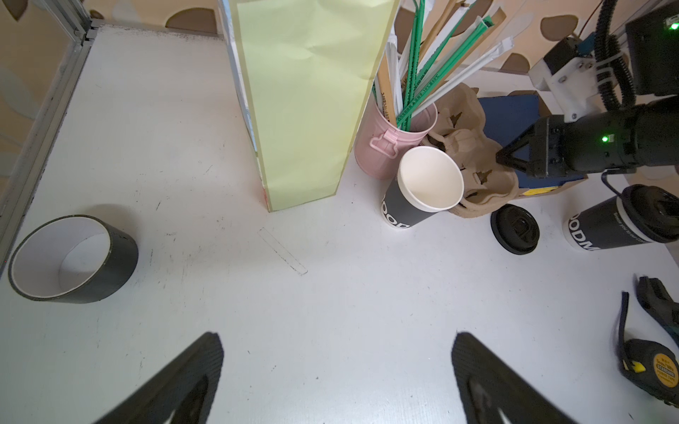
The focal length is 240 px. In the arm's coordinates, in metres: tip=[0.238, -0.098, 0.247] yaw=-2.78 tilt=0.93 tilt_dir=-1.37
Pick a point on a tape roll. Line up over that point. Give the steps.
Tape roll: at (74, 261)
Spot straight below the gripper: (297, 339)
Offset right in the picture: about -0.276 m
Offset up in the picture: about 0.084 m
Picture right, in the arm's axes = (cos(yaw), sin(yaw)) = (cos(-2.78), sin(-2.78)) = (-0.935, -0.354)
Picture up, in the arm's axes = (-sin(yaw), cos(yaw)) = (0.354, -0.935)
Move = offset right * picture right + offset up * picture up = -0.276 * (-0.935, -0.354) + 0.084 * (0.354, -0.935) = (0.288, 0.019) m
Target = tip + move = (0.238, -0.098) + (0.288, 0.019) = (0.526, -0.079) m
Distance to move = sqrt(0.288^2 + 0.019^2) = 0.289 m
Lined up already (within 0.02 m)? 0.289 >= 0.02, so no
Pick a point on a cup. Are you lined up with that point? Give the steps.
Cup: at (425, 190)
Spot straight below the gripper: (297, 339)
Offset right in the picture: about 0.143 m
Offset up in the picture: about 0.158 m
Picture right, in the arm's axes = (cos(yaw), sin(yaw)) = (cos(-2.78), sin(-2.78)) = (-0.935, -0.354)
Picture up, in the arm's axes = (-sin(yaw), cos(yaw)) = (0.354, -0.935)
Move = offset right * picture right + offset up * picture up = 0.143 * (-0.935, -0.354) + 0.158 * (0.354, -0.935) = (-0.078, -0.198) m
Target = tip + move = (0.238, -0.098) + (-0.078, -0.198) = (0.160, -0.296) m
Distance to move = sqrt((-0.078)^2 + (-0.198)^2) = 0.213 m
Lined up (within 0.02 m)? 0.213 >= 0.02, so no
